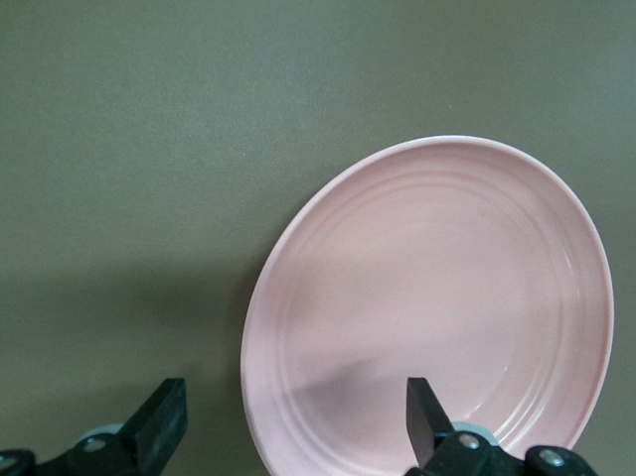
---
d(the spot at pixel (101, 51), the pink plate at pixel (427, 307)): 19 cm
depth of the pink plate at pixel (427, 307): 20 cm
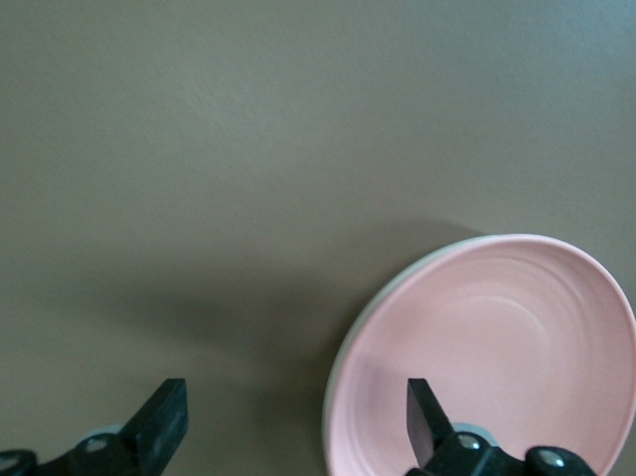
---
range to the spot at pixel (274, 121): 20 cm
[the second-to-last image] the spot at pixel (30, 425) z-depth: 16 cm
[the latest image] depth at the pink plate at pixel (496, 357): 23 cm
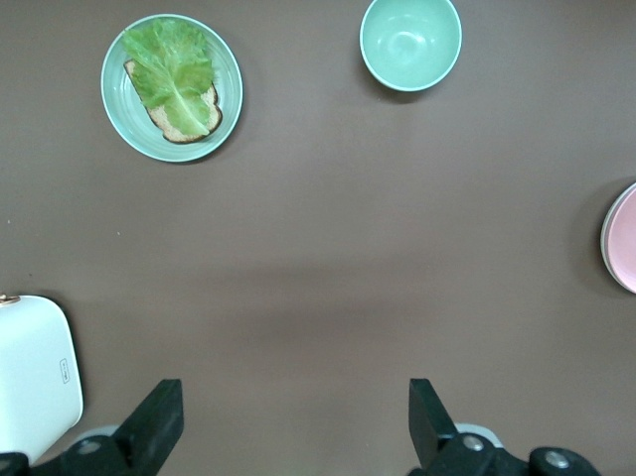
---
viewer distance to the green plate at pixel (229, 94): 55 cm
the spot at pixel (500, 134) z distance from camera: 57 cm
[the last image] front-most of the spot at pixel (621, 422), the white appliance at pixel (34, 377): the white appliance at pixel (34, 377)
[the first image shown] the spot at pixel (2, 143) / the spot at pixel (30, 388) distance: 10 cm
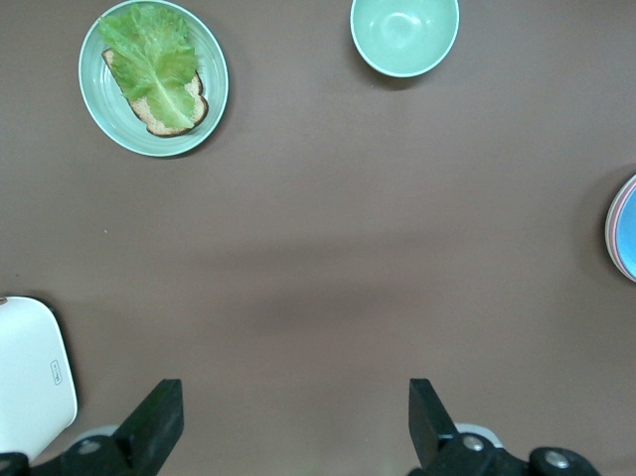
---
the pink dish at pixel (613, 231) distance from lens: 55 cm
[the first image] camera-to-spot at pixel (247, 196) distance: 17 cm
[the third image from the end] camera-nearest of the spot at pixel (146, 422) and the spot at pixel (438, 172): the spot at pixel (146, 422)
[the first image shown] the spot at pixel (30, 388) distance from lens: 16 cm
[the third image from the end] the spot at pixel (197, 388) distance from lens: 21 cm
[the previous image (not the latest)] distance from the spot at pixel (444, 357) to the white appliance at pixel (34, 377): 61 cm
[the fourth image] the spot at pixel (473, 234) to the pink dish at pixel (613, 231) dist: 20 cm
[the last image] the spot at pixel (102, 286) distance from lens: 59 cm
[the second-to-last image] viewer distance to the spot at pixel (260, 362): 63 cm
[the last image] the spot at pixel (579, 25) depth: 52 cm
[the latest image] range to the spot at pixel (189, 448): 65 cm
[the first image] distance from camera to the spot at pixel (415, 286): 20 cm
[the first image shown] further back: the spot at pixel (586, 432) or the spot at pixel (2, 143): the spot at pixel (586, 432)
